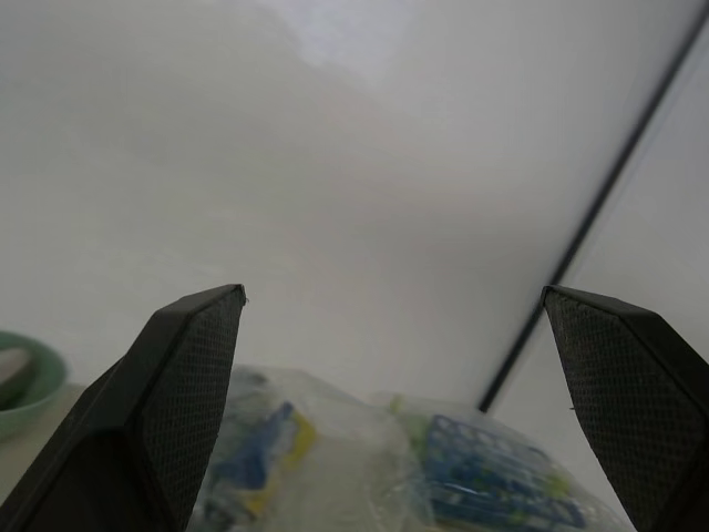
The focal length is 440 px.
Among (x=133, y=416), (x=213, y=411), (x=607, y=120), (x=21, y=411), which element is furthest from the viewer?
(x=607, y=120)

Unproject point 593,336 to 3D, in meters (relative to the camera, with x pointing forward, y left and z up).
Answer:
(0.086, -0.047, -0.013)

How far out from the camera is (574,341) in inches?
3.70

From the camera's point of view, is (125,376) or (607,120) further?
(607,120)

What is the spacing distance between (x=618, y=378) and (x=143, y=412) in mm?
78

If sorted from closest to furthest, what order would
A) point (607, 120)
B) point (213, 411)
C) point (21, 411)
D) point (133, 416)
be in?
point (133, 416)
point (213, 411)
point (21, 411)
point (607, 120)

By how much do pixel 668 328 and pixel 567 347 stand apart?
0.081 feet

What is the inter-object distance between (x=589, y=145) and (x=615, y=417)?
84.6cm

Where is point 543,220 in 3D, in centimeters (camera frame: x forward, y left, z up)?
(80.7, -35.0, 9.0)

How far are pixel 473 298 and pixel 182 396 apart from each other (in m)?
0.79

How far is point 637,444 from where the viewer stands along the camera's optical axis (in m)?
0.07

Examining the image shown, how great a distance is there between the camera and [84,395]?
6.5 cm

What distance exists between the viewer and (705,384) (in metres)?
0.06

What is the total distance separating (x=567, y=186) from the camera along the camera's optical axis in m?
0.80

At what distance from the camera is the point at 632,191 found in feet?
2.62

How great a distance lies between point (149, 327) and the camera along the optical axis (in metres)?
0.07

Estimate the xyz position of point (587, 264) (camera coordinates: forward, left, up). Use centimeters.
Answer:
(84.4, -45.3, 0.8)

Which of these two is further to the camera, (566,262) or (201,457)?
(566,262)

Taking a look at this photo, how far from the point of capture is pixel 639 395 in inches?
2.82

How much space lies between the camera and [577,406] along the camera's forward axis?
3.65 inches

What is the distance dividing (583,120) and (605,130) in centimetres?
5.2

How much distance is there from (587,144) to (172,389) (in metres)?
0.89

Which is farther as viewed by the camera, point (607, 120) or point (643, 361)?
point (607, 120)
